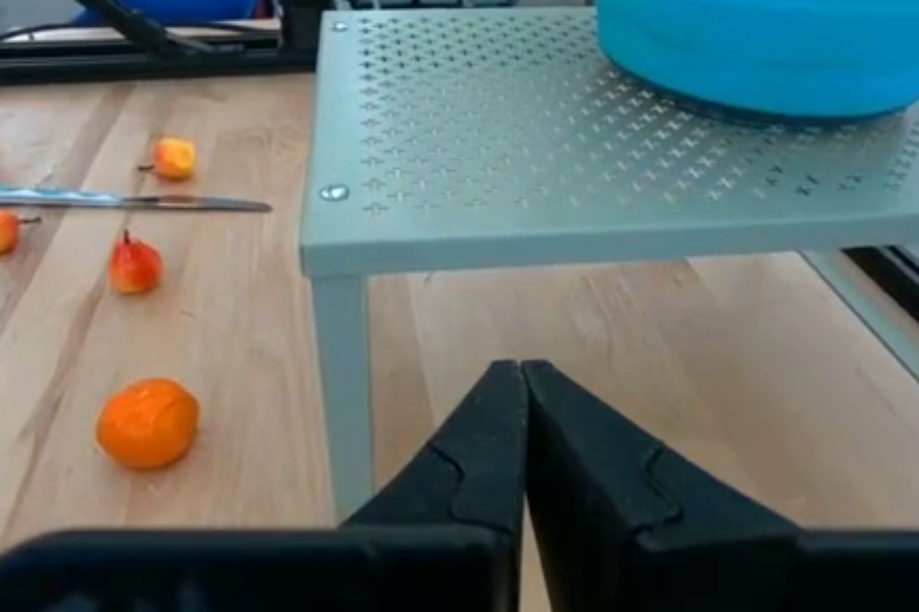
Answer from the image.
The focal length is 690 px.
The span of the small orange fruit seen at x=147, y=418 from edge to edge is 0.04 m.
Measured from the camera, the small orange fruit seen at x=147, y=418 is 0.31 m away.
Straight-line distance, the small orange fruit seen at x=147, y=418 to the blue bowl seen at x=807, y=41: 0.30 m.
